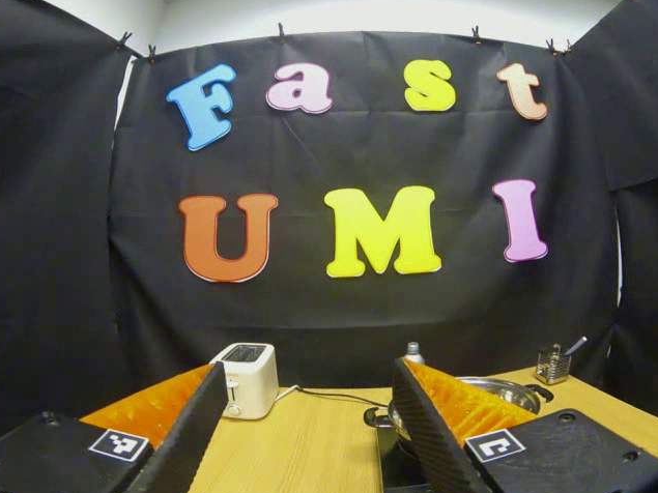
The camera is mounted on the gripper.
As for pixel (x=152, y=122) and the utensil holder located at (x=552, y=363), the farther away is pixel (x=152, y=122).
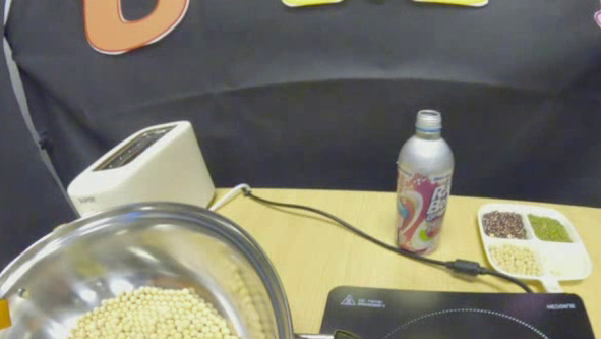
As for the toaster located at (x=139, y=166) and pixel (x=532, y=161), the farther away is pixel (x=532, y=161).
